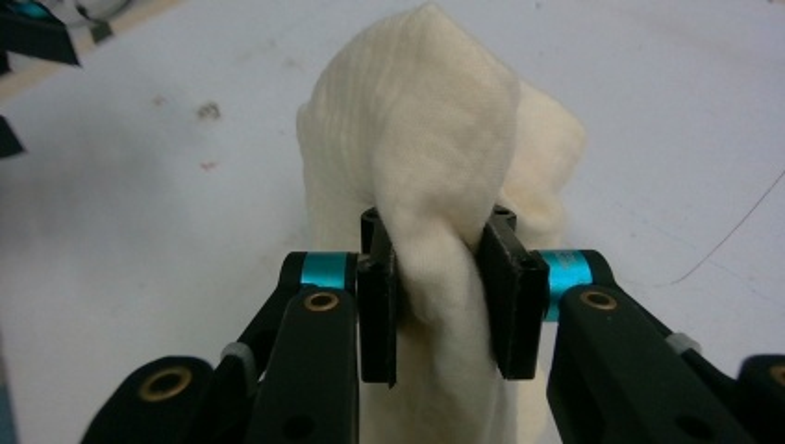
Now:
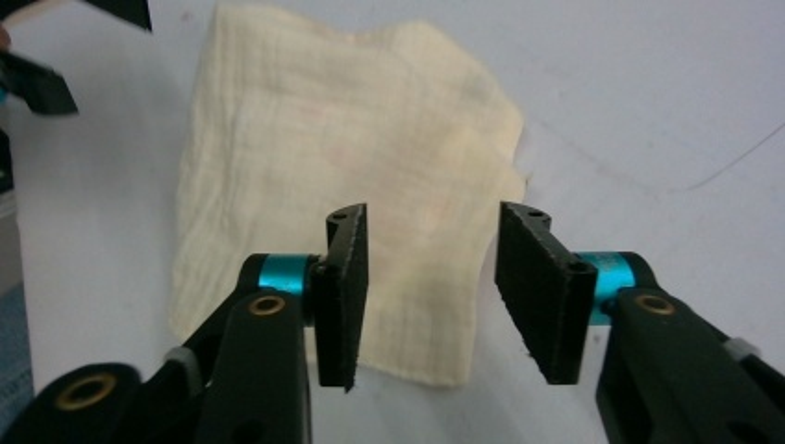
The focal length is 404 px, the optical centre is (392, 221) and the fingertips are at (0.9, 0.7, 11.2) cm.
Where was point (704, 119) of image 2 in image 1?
[680, 204]
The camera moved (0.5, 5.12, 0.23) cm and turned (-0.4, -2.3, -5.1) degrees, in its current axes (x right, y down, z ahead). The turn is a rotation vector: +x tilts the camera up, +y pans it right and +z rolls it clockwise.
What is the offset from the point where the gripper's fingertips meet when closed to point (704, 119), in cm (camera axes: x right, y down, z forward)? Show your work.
In image 1: (680, 204)
Lens distortion: small
Corrected for the turn = (680, 204) rotated by (0.4, 2.3, 5.1) degrees = (706, 228)
Parallax in y = 228 − 119 = 109 px
Pixels from centre = 228 − 221 = 7 px
Depth = (focal length × move down − pixels from centre × move ahead) / parallax = (404 × 5.12 − 7 × 0.23) / 109 = (2068.48 − 1.61) / 109 = 2066.87 / 109 = 19.0 cm
Right of the camera ≈ 14.9 cm
Down from the camera ≈ -4.9 cm
Offset = (right, down, depth) − fingertips = (14.9, -4.9, 19.0) − (0.9, 0.7, 11.2) = (14.0, -5.6, 7.8) cm
Between the fingers? no
